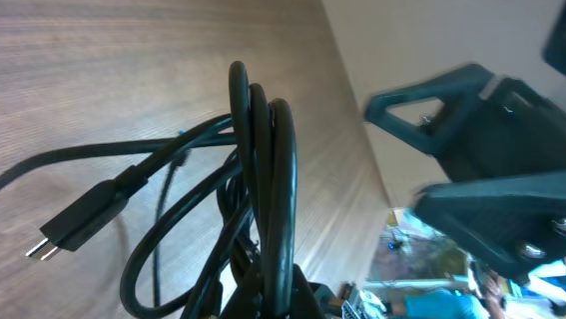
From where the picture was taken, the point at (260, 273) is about seventy-seven millimetres away.
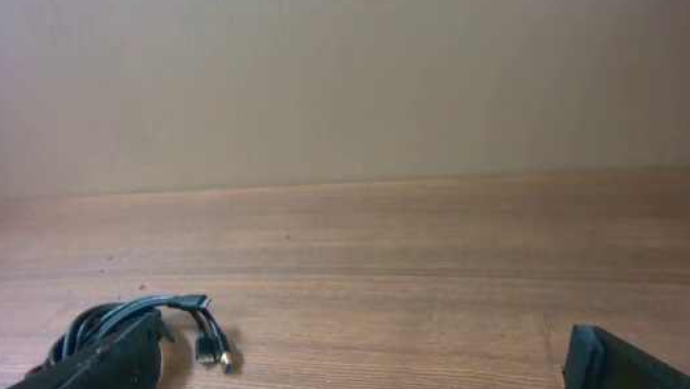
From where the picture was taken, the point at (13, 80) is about seven hundred fourteen millimetres away.
